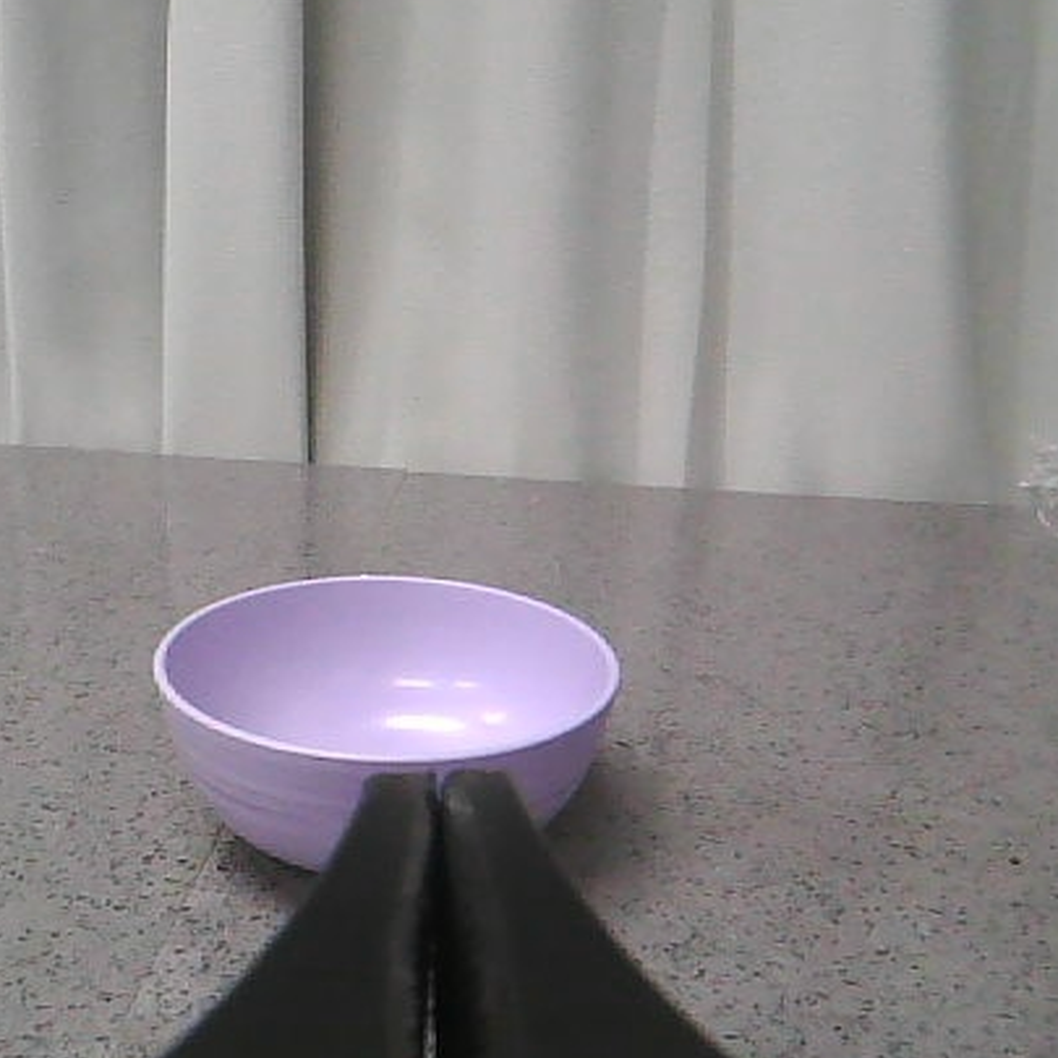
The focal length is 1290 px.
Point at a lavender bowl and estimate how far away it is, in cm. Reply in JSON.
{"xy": [306, 688], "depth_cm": 42.0}
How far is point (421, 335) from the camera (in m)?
0.797
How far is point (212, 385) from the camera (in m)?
0.801
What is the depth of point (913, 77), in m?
0.712
